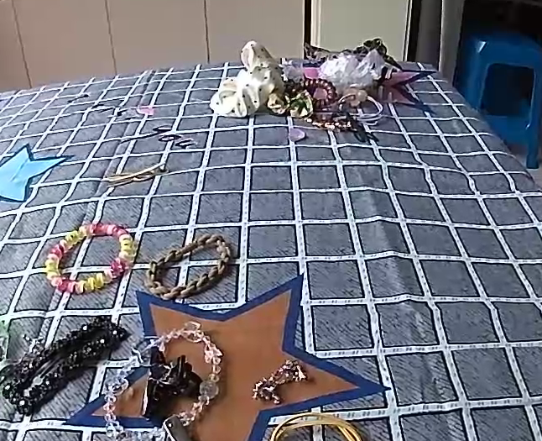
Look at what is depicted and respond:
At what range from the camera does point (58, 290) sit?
12.78 inches

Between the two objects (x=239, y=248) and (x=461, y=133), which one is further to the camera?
(x=461, y=133)

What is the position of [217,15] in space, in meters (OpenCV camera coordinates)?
(-0.156, -0.610, 1.435)

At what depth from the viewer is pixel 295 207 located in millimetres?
395

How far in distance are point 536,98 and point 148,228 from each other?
4.943 feet

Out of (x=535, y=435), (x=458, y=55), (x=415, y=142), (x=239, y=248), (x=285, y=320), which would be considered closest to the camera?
(x=535, y=435)

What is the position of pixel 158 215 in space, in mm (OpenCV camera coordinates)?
(-85, -6, 391)

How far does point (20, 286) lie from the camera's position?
329 mm

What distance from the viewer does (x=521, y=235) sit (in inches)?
14.64

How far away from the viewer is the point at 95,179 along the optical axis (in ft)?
1.455

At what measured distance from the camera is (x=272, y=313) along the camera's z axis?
0.300 m

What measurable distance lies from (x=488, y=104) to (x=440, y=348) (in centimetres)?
149.2

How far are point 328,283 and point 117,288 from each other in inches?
5.35

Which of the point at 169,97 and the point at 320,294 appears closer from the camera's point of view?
the point at 320,294

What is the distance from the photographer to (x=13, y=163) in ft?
1.620

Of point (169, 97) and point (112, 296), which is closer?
point (112, 296)

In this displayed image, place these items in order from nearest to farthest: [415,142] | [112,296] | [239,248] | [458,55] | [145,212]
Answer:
1. [112,296]
2. [239,248]
3. [145,212]
4. [415,142]
5. [458,55]

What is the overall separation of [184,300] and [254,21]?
1.309 meters

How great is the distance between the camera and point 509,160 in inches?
18.43

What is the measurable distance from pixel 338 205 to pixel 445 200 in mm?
92

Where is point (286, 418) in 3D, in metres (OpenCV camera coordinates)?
(0.007, 0.096, 0.238)

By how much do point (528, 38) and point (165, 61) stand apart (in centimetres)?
115.8

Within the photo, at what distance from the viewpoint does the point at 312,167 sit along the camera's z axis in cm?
44.5
